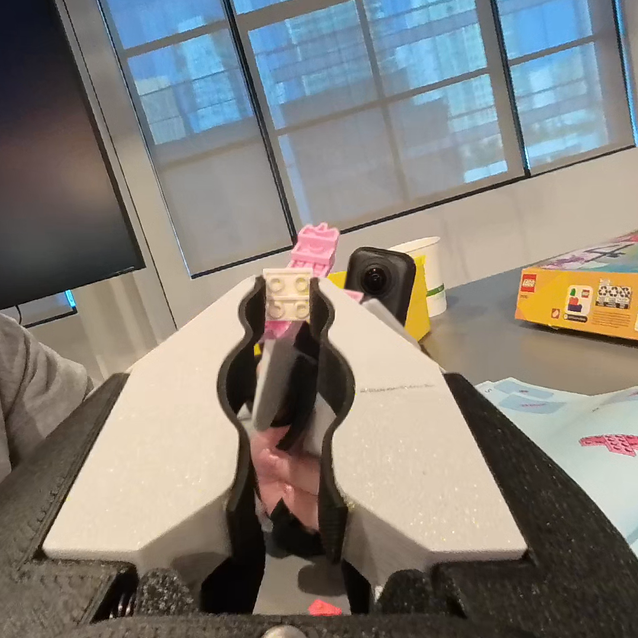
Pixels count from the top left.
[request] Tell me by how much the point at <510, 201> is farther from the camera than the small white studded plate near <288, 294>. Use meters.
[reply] 2.99 metres
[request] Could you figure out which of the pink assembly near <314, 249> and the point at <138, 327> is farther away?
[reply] The point at <138, 327>
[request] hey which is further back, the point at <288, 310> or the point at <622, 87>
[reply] The point at <622, 87>
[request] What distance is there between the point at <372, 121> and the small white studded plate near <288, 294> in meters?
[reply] 3.17 metres
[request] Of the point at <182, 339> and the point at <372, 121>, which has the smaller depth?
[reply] The point at <182, 339>
